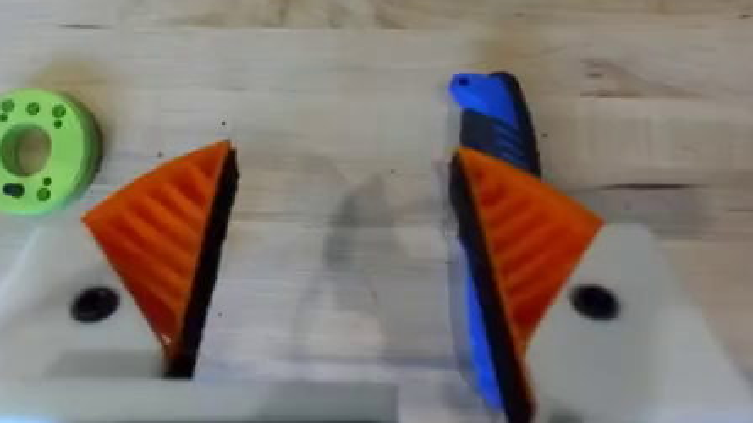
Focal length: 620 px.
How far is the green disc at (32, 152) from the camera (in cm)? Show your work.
Real size ≈ 8.6 cm
Edges: (32, 90), (32, 214)
Size in pixels = 214 - 90 = 124 px
Distance = focal length × real size / size in pixels = 620 × 8.6 / 124 = 43.0 cm
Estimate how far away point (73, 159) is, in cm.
42.0
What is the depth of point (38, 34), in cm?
45.9
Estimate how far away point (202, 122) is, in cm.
43.5
